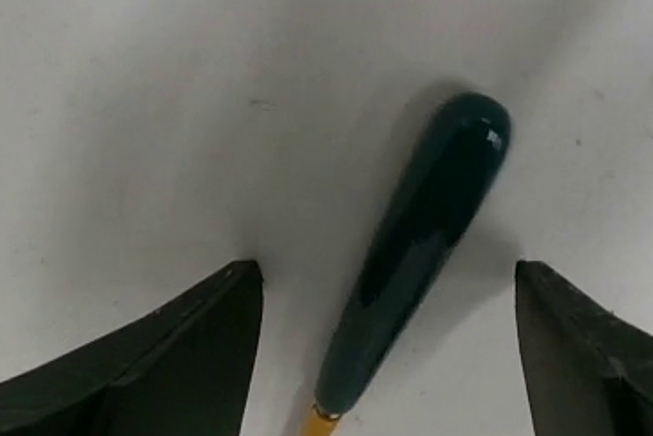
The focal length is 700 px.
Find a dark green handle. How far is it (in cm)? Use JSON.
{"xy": [462, 149], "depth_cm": 12.8}
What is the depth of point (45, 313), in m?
0.154
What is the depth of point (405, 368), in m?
0.170
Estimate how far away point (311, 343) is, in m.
0.164
